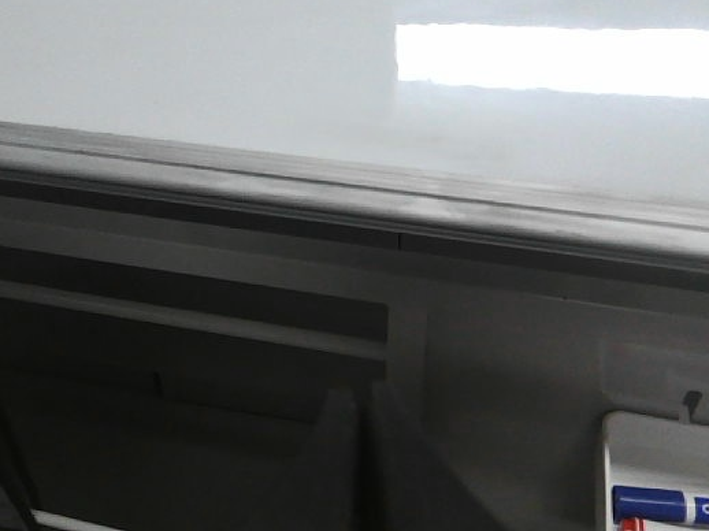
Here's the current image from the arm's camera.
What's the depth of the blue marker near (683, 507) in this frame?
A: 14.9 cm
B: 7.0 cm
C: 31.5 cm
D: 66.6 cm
C
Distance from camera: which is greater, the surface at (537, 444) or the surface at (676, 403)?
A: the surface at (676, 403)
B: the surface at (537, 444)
B
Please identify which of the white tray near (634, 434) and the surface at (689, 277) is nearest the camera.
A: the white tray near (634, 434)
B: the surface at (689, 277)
B
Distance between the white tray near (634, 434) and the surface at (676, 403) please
2.9 cm
